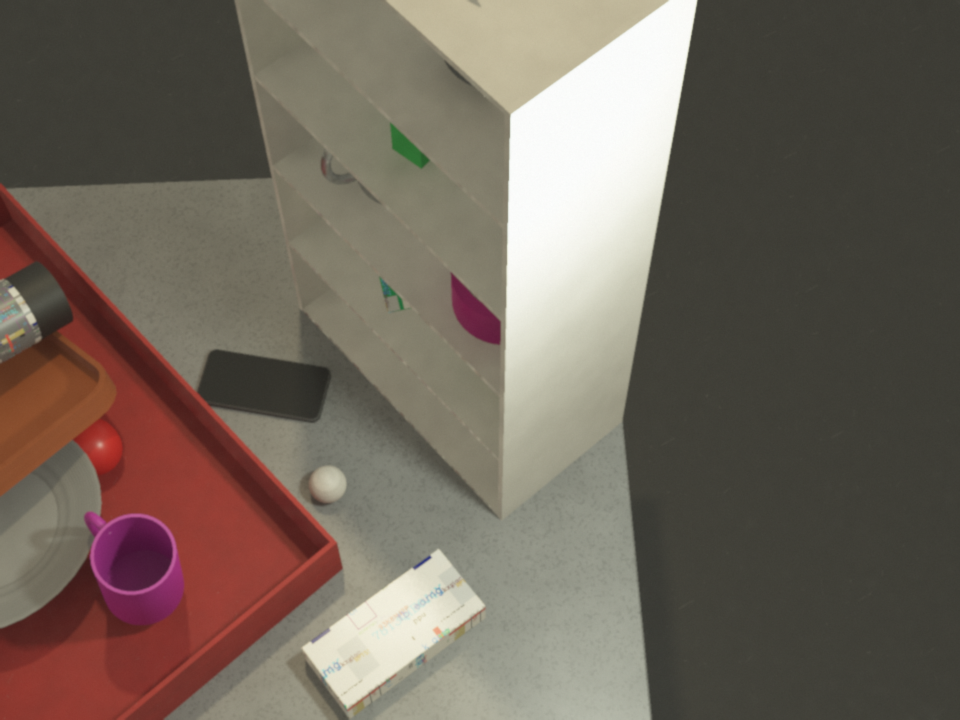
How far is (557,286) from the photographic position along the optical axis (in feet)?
4.275

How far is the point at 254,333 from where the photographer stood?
176.7 cm

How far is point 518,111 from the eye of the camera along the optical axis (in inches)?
40.84

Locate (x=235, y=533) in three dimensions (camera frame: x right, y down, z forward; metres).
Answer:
(-0.258, 0.183, 1.649)

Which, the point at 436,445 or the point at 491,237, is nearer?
the point at 491,237

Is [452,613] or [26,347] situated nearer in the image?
[452,613]

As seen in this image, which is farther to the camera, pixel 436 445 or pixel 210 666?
pixel 436 445

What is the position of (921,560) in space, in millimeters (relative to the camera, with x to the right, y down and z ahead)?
(712, 323, 2518)

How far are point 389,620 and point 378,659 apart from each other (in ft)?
0.136

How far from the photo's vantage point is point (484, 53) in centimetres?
105.8

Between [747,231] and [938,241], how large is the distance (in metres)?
0.342

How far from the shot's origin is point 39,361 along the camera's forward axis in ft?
5.612

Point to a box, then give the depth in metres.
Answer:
(394, 633), 1.560 metres

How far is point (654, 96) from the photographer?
3.845 ft

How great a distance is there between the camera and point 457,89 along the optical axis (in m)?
1.219

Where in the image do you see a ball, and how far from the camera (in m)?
(327,484), 1.637 m

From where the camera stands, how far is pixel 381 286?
162.4cm

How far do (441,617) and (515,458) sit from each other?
0.587 feet

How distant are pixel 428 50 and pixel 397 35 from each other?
0.096 ft
